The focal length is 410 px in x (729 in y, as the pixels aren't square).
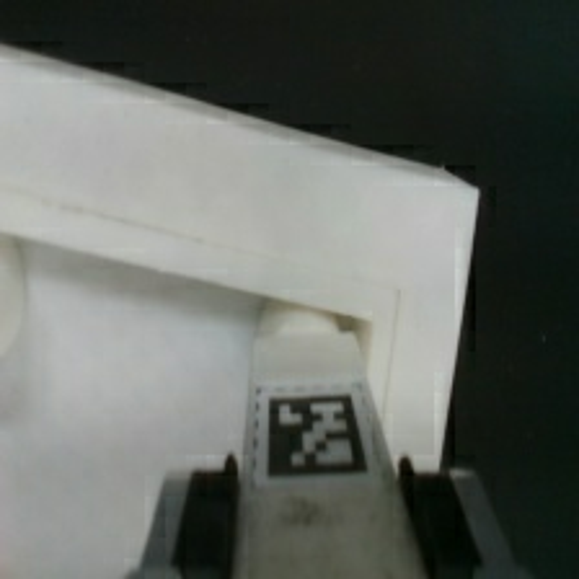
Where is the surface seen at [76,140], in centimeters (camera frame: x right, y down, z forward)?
(-6.0, -2.2, 11.3)

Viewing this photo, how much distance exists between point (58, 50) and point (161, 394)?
0.244 feet

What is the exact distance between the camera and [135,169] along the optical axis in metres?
0.11

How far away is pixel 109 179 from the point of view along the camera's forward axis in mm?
114

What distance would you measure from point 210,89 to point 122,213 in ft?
0.13

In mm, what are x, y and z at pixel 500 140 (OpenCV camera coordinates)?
(73, -29, 146)

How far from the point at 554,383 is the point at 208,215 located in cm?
13.9

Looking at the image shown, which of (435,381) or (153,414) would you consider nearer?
(435,381)

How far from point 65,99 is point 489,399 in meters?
0.16

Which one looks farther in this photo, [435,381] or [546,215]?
[546,215]

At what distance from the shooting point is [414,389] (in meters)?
0.13

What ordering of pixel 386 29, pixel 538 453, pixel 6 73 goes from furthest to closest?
1. pixel 538 453
2. pixel 386 29
3. pixel 6 73

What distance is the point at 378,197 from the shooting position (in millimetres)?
118

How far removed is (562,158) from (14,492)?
21.7 centimetres

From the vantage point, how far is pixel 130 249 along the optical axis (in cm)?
11.7

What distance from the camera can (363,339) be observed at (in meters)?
0.13

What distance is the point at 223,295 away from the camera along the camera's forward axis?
14.9 centimetres

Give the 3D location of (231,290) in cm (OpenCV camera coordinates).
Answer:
(-2.3, 0.1, 14.8)

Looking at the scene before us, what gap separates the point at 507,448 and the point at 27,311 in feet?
0.61

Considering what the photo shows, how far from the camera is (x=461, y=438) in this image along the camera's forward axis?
0.16 m

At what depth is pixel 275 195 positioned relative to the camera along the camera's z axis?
0.12 m

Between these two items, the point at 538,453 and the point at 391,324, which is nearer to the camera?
the point at 391,324

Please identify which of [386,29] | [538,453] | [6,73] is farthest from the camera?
[538,453]
